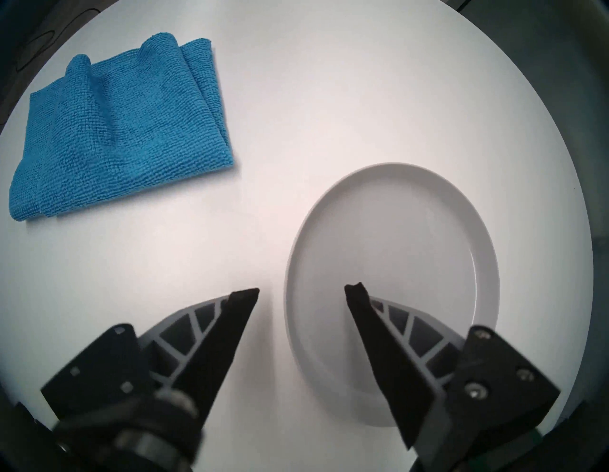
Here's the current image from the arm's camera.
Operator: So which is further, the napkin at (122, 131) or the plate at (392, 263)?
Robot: plate
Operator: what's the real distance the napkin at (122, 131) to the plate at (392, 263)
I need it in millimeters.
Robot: 206
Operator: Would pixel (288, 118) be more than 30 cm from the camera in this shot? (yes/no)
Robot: no
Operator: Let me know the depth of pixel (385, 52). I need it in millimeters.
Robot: 214
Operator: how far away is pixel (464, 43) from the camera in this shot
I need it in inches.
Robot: 11
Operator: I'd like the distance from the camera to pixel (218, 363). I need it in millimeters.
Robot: 81
